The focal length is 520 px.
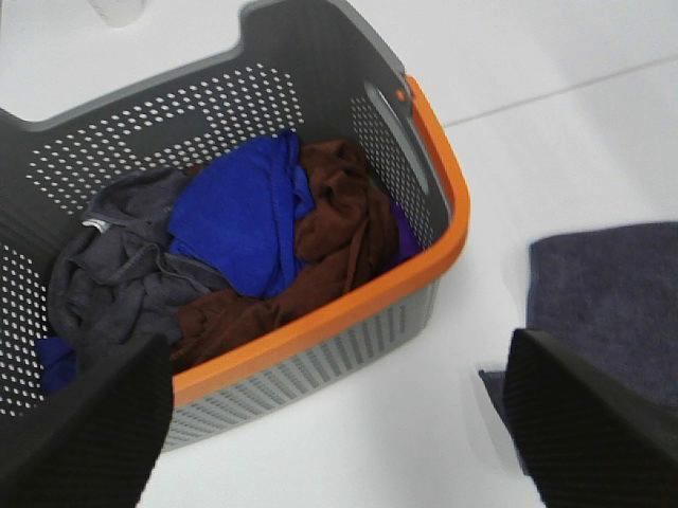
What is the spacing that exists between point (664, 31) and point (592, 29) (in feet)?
0.254

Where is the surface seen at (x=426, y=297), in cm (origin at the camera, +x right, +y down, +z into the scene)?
(6.5, 4.9, 38.1)

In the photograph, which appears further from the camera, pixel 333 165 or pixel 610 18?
pixel 610 18

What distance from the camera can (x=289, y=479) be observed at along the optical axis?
0.443 metres

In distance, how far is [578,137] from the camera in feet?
1.825

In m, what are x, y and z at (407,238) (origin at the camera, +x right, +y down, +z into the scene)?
(0.063, 0.007, 0.471)

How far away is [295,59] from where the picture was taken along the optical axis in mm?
466

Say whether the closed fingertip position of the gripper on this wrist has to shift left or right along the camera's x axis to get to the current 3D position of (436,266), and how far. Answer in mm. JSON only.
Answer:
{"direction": "right", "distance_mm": 59}

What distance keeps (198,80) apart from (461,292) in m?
0.306

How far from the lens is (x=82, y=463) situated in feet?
0.267

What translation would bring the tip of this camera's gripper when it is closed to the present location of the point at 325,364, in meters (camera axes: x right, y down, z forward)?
(-0.008, 0.070, 0.275)

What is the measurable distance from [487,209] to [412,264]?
255mm

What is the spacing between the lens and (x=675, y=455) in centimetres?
7.0

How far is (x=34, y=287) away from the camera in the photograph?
0.485 metres

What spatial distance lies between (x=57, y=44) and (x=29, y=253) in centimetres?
37.0

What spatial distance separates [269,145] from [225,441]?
27.3 centimetres

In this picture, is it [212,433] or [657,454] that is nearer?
[657,454]

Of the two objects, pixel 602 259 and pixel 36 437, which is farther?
pixel 602 259

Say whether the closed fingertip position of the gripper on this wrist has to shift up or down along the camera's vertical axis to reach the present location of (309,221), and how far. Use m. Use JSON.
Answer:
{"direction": "up", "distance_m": 0.040}

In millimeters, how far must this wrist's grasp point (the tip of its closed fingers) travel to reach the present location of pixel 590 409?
54

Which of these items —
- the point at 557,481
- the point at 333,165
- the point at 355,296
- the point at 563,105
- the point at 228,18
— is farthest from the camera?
the point at 228,18

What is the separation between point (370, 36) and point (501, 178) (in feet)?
0.767

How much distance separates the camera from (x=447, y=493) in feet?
1.389

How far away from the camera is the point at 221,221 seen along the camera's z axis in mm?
472

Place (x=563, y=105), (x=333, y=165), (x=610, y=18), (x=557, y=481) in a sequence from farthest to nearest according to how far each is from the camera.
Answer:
1. (x=610, y=18)
2. (x=563, y=105)
3. (x=333, y=165)
4. (x=557, y=481)

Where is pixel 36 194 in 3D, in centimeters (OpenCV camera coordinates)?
(-27.1, -3.3, 47.5)

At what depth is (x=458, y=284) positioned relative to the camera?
0.501 metres
